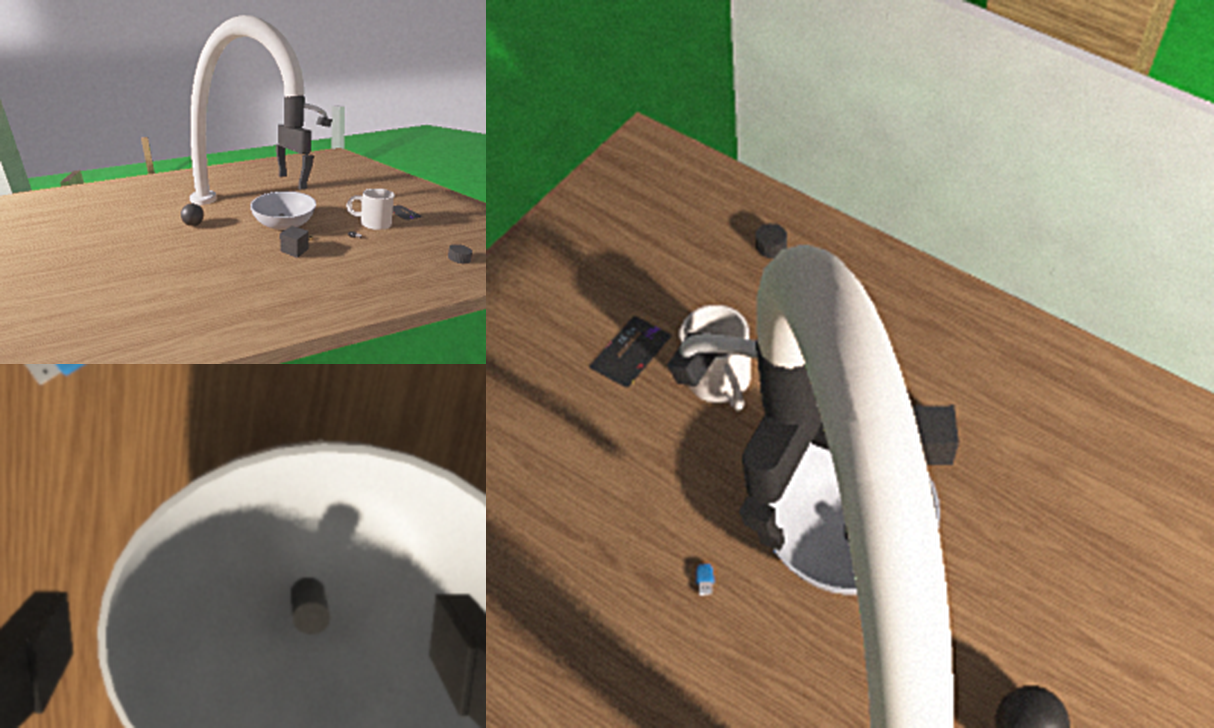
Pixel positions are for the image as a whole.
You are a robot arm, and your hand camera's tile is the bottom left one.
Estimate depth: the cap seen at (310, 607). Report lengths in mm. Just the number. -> 255
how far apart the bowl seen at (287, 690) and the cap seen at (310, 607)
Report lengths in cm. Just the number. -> 5.9
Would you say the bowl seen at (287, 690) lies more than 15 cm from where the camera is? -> yep
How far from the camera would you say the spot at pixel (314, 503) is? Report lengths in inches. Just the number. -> 10.0
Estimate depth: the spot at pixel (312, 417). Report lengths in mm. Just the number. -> 242
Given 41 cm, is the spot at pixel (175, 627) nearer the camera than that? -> yep
